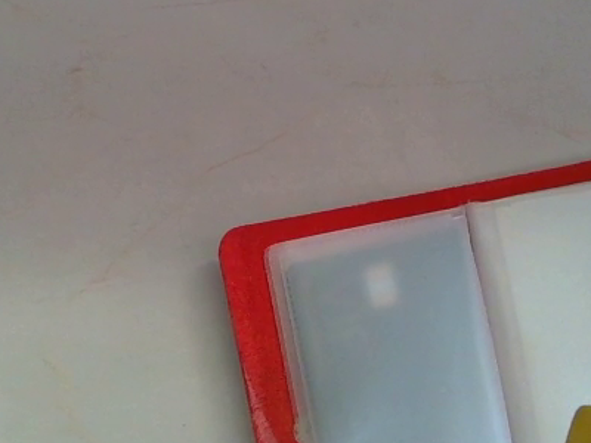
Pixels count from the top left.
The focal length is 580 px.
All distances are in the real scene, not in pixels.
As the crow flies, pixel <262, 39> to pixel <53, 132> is 0.064 m.
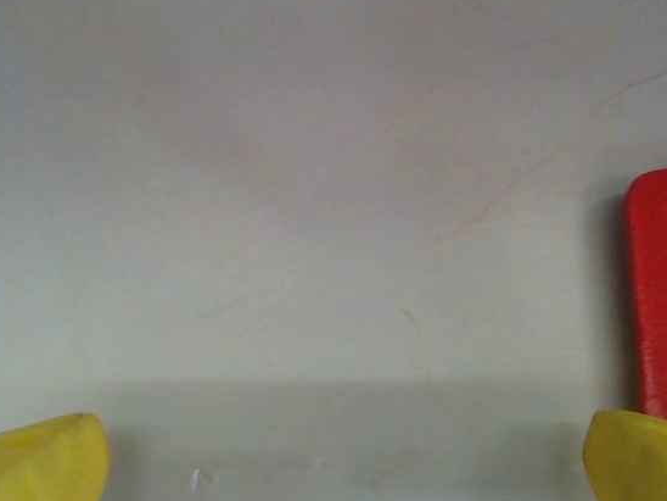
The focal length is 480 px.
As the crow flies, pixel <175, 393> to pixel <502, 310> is 0.075 m.
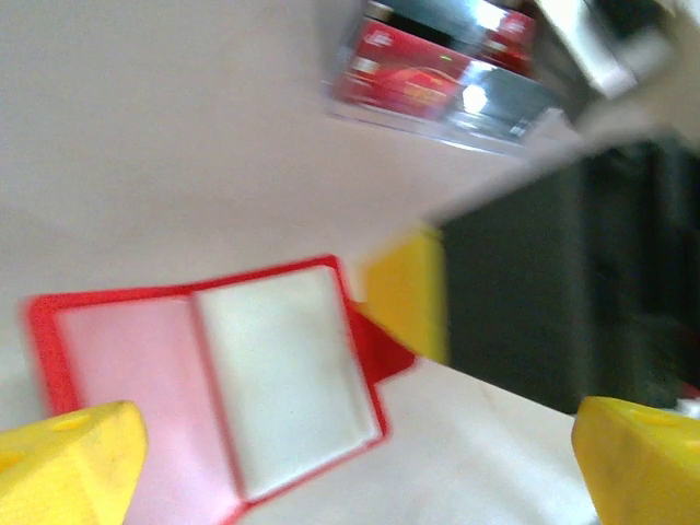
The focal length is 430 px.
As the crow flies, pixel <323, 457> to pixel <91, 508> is 0.154 m.
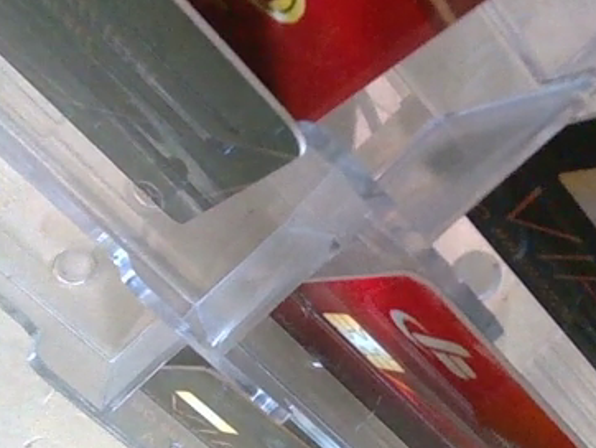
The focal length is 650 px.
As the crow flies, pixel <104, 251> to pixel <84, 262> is 0.005 m.
